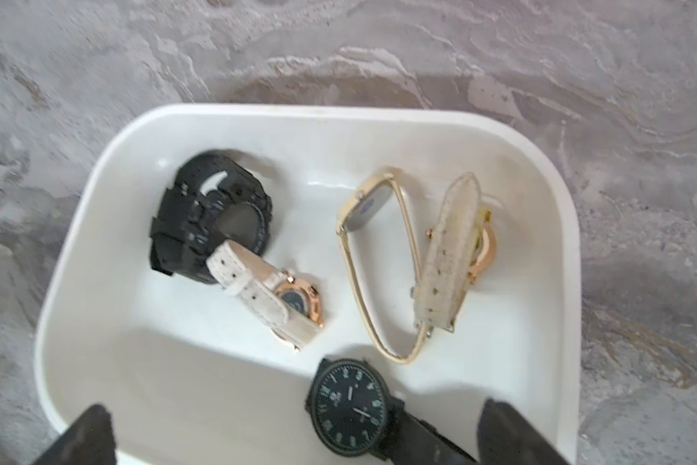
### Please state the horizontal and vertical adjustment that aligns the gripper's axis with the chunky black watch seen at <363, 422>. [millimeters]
right: 28 mm and down: 113 mm

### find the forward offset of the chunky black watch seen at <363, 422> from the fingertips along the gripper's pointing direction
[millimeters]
roughly 85 mm

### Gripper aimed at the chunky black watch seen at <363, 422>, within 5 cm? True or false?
false

